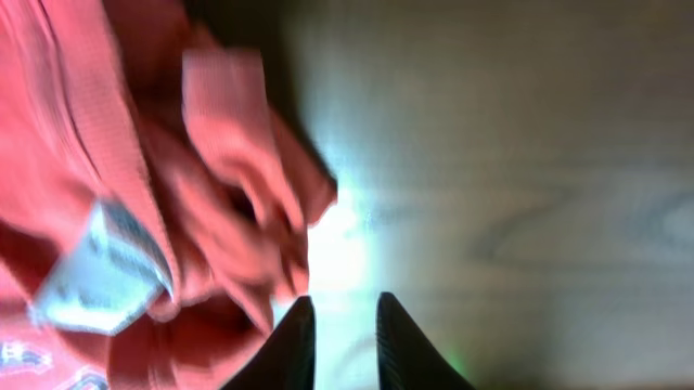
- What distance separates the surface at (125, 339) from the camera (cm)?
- ~13.3 cm
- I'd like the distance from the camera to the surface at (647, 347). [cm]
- ~25.9 cm
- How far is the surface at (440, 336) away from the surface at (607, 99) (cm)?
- ~17.1 cm
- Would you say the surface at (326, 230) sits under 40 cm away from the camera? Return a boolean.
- true
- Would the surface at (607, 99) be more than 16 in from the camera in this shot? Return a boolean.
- false
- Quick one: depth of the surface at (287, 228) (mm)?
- ~144 mm
